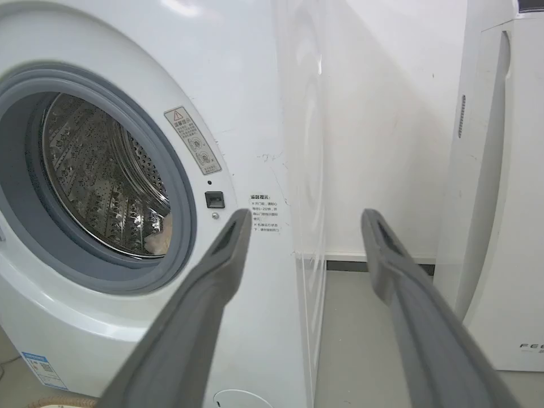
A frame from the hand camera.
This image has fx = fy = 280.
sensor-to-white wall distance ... 70.8 centimeters
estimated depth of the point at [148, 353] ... 6.1 centimeters
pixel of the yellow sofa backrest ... No yellow sofa backrest visible
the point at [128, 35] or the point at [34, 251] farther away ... The point at [34, 251]
